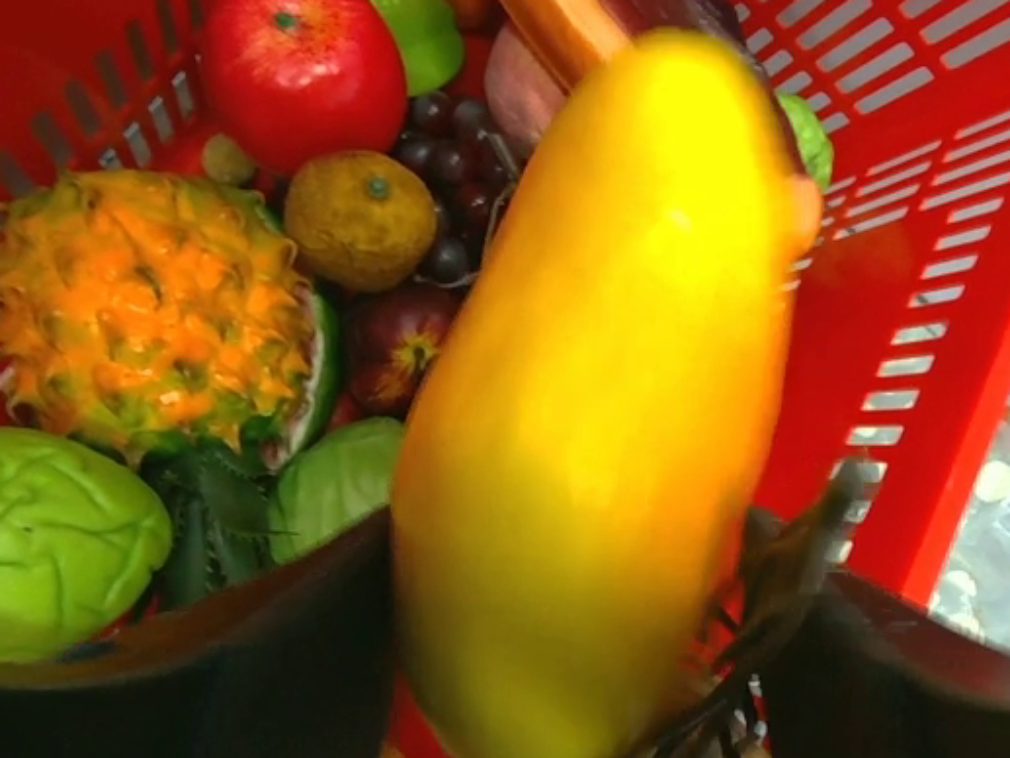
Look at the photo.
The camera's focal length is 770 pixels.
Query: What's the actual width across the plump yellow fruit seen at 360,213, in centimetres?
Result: That'd be about 5.4 cm.
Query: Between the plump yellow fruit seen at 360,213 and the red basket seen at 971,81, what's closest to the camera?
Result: The plump yellow fruit is closer.
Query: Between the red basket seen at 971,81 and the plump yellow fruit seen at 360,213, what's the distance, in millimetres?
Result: That's roughly 279 mm.
